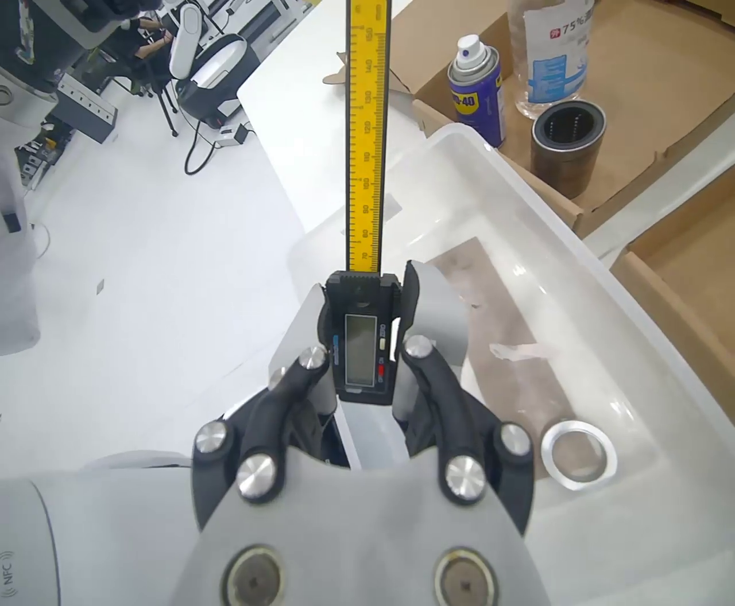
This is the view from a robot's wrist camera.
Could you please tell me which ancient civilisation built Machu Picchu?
Machu Picchu was built by the Inca civilisation.
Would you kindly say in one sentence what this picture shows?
The picture shows a gripper holding a digital measuring tool over a plastic bin, with cardboard boxes and containers nearby.
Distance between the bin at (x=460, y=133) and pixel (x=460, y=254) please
It comes to 11.4 cm.
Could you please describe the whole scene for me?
A robotic gripper holds a digital caliper with a yellow scale above a translucent white plastic bin that has a silver ring inside. Beside the bin are cardboard boxes, a spray can, a clear bottle and a dark metal cylinder. A white floor and some equipment can be seen in the background on the left.
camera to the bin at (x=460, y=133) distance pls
21.4 cm.
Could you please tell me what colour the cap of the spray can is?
White.
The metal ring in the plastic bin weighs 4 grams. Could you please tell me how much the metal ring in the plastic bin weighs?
The metal ring weighs 4 grams.
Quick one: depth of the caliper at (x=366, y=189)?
The depth is 11.4 cm.
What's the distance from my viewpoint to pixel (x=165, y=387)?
Maybe 151.7 cm.
